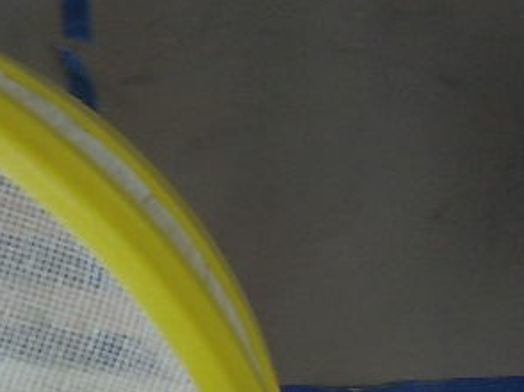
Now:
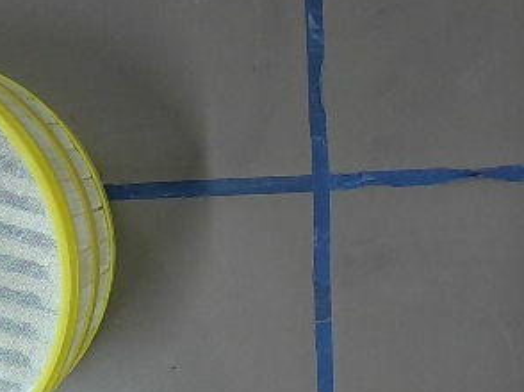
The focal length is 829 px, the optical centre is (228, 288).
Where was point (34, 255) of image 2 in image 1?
out of view
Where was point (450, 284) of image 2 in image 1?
out of view
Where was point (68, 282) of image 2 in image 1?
out of view
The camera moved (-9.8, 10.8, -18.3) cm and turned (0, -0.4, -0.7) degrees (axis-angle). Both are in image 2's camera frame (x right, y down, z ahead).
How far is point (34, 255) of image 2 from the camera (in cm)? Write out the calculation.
Match in image 1: out of view, so can't triangulate
Depth ~ 41.7 cm
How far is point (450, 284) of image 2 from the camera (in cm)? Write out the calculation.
Match in image 1: out of view, so can't triangulate
Depth ~ 50.1 cm
